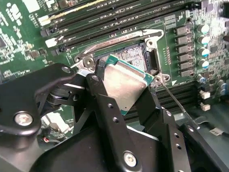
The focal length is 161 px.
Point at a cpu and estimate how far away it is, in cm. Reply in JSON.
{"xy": [123, 83], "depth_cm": 14.5}
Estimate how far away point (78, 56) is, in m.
0.182
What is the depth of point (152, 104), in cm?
13.5
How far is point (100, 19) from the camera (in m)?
0.162
